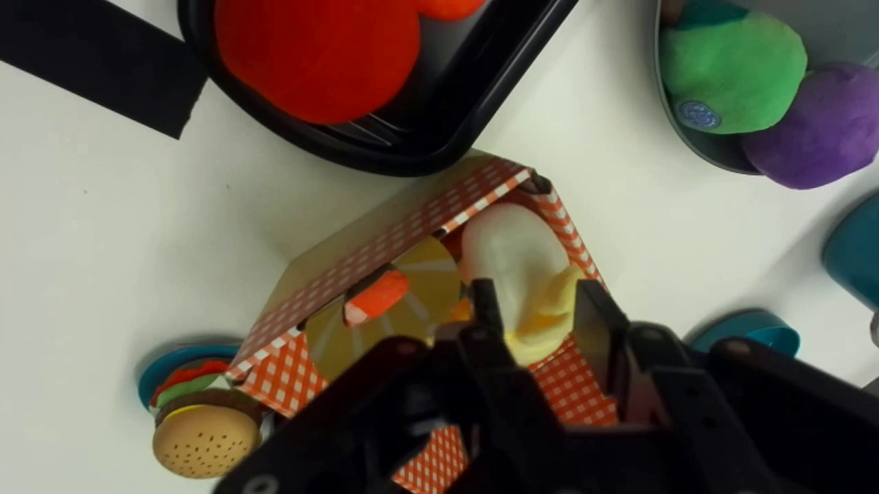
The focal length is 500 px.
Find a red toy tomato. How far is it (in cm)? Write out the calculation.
Position in the image: (321, 53)
Endpoints: (224, 62), (415, 62)
Size in pixels = 415 - 224 = 191 px
Real size ≈ 7.5 cm
Distance = focal length * real size / size in pixels = 500 * 7.5 / 191 = 19.6 cm
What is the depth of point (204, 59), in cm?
22.1
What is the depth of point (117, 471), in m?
0.41
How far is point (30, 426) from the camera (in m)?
0.36
